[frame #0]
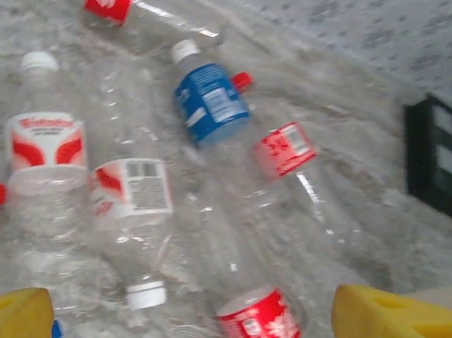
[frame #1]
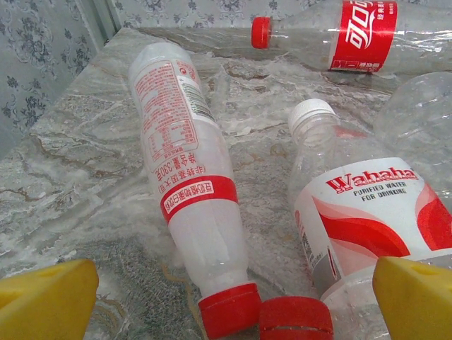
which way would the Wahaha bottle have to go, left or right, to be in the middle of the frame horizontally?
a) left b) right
a
